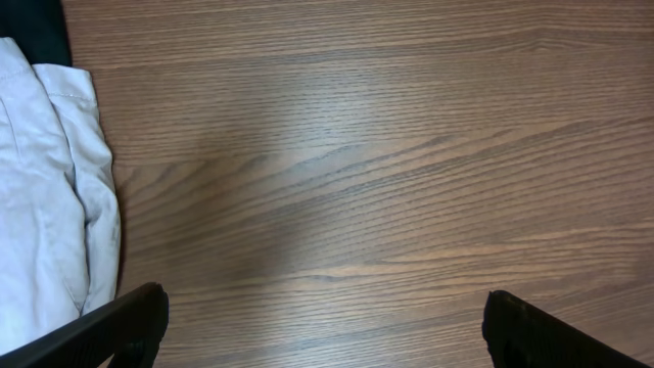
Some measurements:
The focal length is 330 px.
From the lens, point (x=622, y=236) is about 0.382 m away.
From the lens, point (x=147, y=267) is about 0.311 m away.
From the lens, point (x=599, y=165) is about 0.369 m away.
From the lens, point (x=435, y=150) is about 0.341 m away.
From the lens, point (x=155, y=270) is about 0.312 m away.
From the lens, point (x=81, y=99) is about 0.281 m away.
